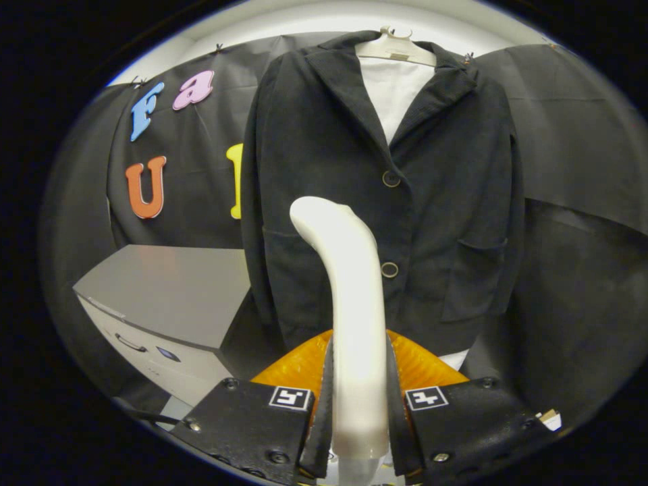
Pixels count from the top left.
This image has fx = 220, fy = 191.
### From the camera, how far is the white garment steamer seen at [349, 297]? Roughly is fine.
Looks like 11 centimeters.

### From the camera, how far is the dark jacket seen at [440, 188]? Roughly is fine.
Looks like 22 centimeters.

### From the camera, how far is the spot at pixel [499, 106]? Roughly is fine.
Looks like 17 centimeters.

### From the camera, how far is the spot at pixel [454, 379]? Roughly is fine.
Looks like 6 centimeters.

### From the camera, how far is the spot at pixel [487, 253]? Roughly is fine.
Looks like 23 centimeters.

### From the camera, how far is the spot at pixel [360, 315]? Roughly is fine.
Looks like 11 centimeters.

